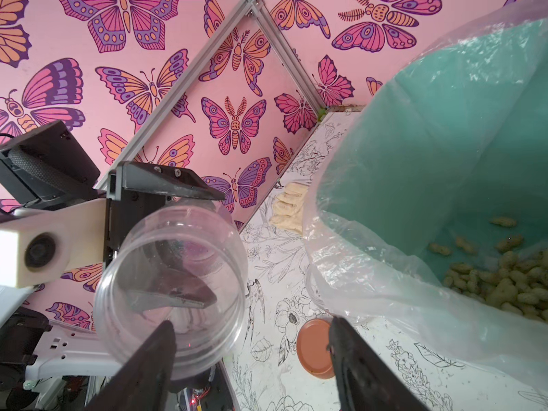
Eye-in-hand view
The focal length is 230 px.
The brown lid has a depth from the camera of 394 mm.
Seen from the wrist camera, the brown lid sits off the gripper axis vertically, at 304 mm down.
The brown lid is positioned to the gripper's right.
